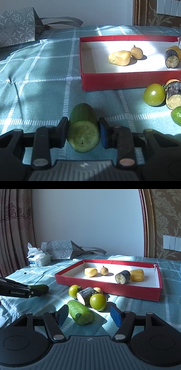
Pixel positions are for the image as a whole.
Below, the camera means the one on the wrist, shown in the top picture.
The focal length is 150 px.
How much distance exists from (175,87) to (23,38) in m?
0.445

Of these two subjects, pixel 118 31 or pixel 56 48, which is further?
pixel 118 31

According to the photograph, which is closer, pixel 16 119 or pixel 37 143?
pixel 37 143

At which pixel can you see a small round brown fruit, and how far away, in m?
(136, 52), 0.312 m

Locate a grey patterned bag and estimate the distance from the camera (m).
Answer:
[3, 27], 0.403 m

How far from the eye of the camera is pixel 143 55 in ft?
1.111

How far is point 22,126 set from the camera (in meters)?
0.190

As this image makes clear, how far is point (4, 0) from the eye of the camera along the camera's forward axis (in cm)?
57.3

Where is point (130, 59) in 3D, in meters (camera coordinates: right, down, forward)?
(0.084, -0.066, 0.299)

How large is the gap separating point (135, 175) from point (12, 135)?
0.266ft

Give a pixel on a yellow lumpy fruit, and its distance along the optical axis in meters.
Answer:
(119, 58), 0.292 meters

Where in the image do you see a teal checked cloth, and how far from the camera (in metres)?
[13, 69], 0.313 metres

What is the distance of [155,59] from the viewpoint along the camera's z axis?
325mm

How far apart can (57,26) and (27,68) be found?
0.331 metres

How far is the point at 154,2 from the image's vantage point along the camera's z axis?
583 mm

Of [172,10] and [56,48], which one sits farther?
[172,10]

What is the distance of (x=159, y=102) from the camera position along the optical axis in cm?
20.1

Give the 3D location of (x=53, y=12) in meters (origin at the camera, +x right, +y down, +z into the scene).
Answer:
(-0.184, -0.394, 0.649)

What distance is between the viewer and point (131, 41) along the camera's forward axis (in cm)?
38.1

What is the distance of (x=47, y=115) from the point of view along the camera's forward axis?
0.684 ft

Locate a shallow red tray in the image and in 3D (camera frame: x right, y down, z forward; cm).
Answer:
[148,79], at (9.7, -1.8, 23.4)

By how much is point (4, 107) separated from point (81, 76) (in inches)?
5.64
